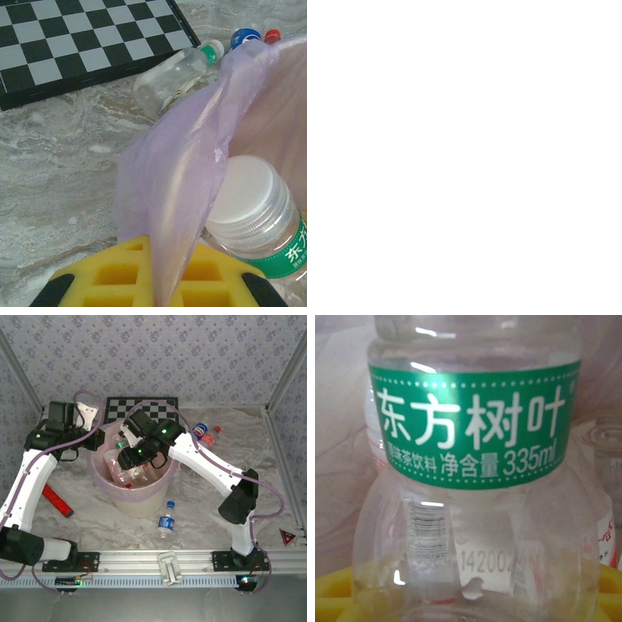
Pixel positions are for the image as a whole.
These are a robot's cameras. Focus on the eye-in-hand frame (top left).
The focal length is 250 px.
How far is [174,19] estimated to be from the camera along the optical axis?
471 mm

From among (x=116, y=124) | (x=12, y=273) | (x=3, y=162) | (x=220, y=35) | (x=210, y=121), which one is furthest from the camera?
(x=220, y=35)

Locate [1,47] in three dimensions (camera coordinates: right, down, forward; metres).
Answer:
(-0.232, -0.162, 0.378)

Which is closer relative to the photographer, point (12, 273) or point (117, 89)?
point (12, 273)

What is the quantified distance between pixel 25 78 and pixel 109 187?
8.06 inches

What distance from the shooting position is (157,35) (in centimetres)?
44.9

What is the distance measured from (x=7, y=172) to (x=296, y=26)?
0.70 metres

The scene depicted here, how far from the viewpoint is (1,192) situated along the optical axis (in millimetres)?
346

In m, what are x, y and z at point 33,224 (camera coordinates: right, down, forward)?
(-0.164, 0.097, 0.341)

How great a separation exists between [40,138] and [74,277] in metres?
0.36

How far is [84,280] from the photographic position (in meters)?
0.06

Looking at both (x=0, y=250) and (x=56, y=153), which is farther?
(x=56, y=153)

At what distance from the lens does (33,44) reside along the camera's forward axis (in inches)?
15.38

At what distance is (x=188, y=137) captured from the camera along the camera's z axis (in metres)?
0.08

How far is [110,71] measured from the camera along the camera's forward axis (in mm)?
415

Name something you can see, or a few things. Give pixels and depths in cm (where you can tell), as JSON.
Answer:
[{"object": "green-capped bottle", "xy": [172, 80], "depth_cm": 41.2}, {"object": "pink-lilac bag", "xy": [175, 159]}, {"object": "red-capped bottle", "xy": [272, 34], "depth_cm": 51.6}]

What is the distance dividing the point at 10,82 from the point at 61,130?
3.82 inches

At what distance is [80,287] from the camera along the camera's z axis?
0.191 ft
